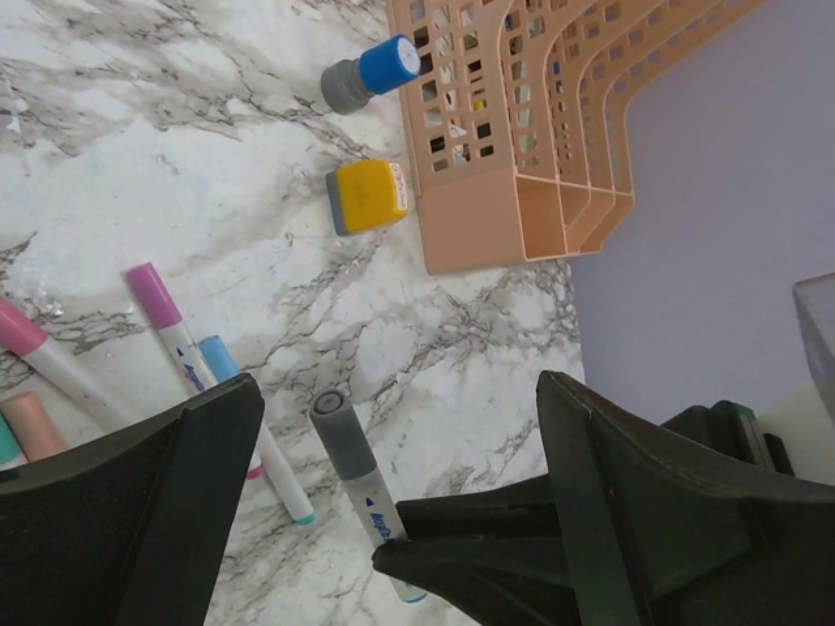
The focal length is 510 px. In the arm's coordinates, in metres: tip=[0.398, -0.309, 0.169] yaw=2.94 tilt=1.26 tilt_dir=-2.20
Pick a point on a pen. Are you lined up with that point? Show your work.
Pen: pixel (279, 472)
Going straight down, the gripper lands at: (151, 394)
Gap right in the image: about 0.070 m
Gap up in the image: about -0.042 m
Image right, in the arm's axes = (cos(yaw), sin(yaw)) = (cos(2.94), sin(2.94)) = (-0.980, 0.200)
Image up, in the arm's axes = (-sin(yaw), cos(yaw)) = (-0.200, -0.980)
Move = gap right * image right + gap up * image up = 0.070 * (-0.980, 0.200) + (-0.042) * (-0.200, -0.980) = (-0.060, 0.055) m
New position = tip + move = (0.398, -0.309) + (-0.060, 0.055) = (0.338, -0.254) m
Length of the move = sqrt((-0.060)^2 + 0.055^2) = 0.081 m
Lined up (within 0.02 m)? 0.081 >= 0.02, so no
